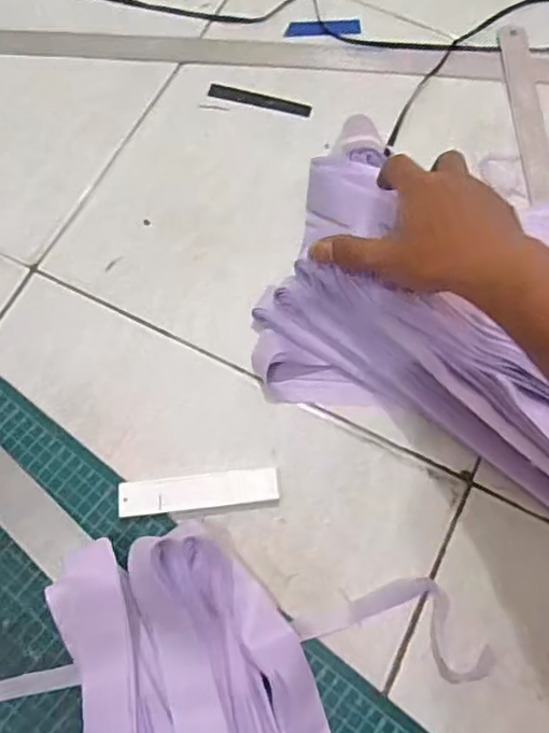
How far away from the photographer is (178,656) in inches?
15.45

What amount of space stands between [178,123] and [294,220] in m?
0.152

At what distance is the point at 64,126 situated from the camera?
1.960 feet

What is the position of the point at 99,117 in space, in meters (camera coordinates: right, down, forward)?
(-0.167, -0.238, 0.595)

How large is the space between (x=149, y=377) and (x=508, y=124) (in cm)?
40.5

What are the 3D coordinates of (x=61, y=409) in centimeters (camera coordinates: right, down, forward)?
(-16.7, 3.4, 49.2)

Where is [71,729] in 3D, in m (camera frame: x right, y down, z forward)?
(-0.135, 0.242, 0.419)

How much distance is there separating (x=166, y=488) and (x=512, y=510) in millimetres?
260

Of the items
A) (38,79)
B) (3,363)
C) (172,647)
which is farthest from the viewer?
(38,79)

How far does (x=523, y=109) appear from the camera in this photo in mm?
575

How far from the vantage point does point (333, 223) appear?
508 millimetres

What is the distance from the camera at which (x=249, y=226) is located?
0.533 m

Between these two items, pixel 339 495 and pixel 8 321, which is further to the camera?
pixel 8 321

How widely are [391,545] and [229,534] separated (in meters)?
0.120

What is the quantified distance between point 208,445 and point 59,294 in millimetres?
183

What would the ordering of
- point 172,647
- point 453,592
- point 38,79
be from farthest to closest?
point 38,79
point 453,592
point 172,647

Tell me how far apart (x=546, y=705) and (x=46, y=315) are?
0.477 meters

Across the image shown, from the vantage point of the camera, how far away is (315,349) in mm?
489

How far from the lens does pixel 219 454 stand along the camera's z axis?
47.9cm

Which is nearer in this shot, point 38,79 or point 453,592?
point 453,592

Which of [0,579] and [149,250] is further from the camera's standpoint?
[149,250]

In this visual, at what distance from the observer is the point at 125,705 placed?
403 mm

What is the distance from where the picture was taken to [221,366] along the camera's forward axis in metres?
0.504
